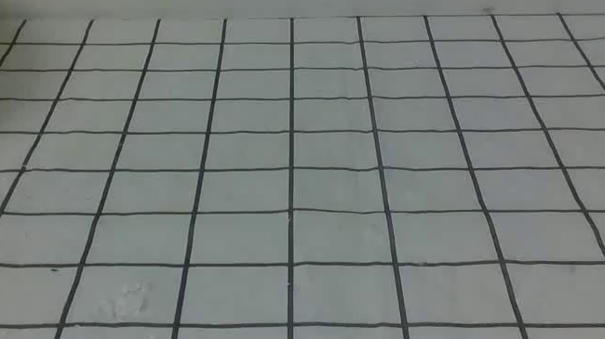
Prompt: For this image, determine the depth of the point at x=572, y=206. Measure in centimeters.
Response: About 38.0cm.

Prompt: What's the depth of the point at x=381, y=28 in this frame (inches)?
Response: About 21.2in.

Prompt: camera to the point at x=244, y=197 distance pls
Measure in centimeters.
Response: About 40.3cm.

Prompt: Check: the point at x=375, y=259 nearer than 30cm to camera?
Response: No.

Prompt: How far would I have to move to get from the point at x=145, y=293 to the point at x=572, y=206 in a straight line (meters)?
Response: About 0.192m.

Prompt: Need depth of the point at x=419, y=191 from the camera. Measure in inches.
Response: About 15.6in.

